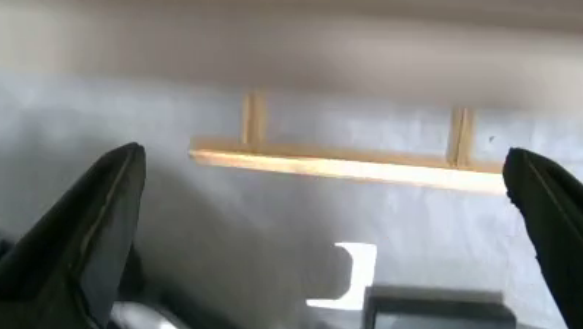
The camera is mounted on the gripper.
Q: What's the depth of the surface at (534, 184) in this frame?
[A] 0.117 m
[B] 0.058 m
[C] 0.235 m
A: A
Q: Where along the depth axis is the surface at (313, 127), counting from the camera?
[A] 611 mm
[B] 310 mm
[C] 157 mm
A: B
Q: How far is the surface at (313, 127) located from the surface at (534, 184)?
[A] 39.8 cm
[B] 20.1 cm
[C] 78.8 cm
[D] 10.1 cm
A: B
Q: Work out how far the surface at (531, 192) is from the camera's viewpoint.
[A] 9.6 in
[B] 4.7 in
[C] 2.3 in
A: B
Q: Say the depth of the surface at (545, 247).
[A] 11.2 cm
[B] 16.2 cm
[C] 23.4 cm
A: A
